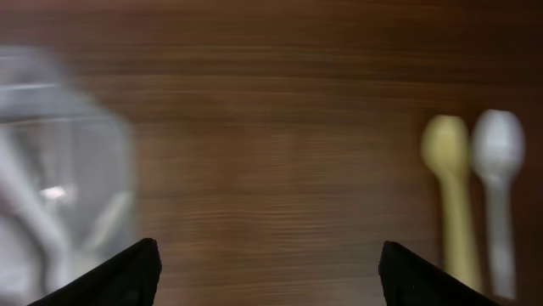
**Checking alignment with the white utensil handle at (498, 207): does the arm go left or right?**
Should be right.

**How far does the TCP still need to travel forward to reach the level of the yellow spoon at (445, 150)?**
Around 6 inches to go.

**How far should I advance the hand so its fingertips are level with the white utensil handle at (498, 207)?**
Looks like 5 inches.

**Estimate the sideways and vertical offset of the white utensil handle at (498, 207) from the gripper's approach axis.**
You'd move 8 inches to the right and 3 inches down.

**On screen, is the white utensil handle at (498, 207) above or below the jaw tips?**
In the picture, the white utensil handle at (498, 207) is above the jaw tips.

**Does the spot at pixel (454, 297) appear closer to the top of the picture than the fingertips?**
No.

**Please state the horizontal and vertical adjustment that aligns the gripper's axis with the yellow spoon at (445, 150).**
To center the yellow spoon at (445, 150) on the tool axis, the gripper moves 6 inches to the right and 1 inch down.

